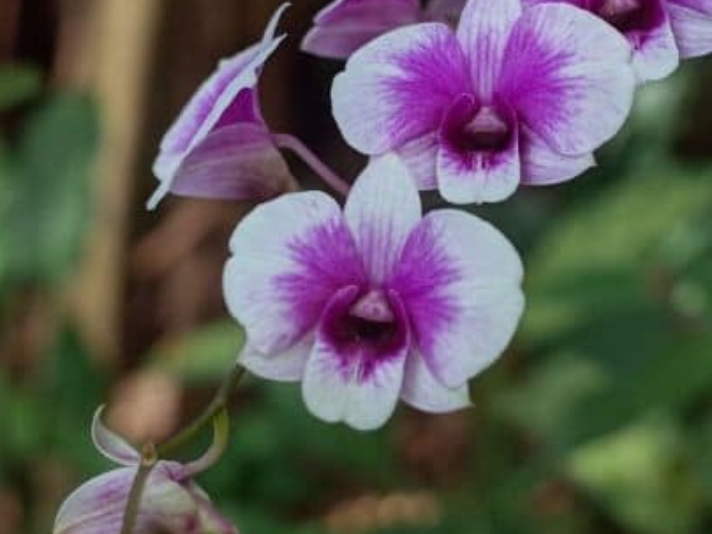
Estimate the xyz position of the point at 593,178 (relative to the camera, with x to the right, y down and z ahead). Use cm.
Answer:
(25, -9, 144)

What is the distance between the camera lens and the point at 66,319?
3.27ft

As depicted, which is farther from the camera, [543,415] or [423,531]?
[543,415]

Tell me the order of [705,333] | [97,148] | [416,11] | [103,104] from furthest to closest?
[103,104]
[97,148]
[705,333]
[416,11]

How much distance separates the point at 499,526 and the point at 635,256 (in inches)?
8.3

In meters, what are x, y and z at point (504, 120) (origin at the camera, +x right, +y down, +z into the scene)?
(0.04, -0.04, 0.35)

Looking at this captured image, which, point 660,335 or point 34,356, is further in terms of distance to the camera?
point 34,356

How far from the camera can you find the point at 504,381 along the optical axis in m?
1.21

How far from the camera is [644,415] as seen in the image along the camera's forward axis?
2.59ft

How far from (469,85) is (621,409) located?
0.48 meters

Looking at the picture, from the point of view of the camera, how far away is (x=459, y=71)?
13.7 inches

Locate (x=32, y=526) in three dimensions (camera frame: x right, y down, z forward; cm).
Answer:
(-26, 21, 115)

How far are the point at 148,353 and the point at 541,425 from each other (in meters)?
0.47

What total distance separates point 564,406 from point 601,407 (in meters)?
0.34

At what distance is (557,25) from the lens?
334 millimetres

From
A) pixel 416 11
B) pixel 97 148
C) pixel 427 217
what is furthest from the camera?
pixel 97 148

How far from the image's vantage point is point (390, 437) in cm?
98

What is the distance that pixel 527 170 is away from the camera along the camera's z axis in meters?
0.34

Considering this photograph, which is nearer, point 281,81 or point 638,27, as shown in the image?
point 638,27

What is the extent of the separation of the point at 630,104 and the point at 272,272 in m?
0.09

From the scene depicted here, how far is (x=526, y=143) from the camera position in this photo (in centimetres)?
35

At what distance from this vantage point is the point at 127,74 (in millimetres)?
1281

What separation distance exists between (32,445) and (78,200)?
0.18m
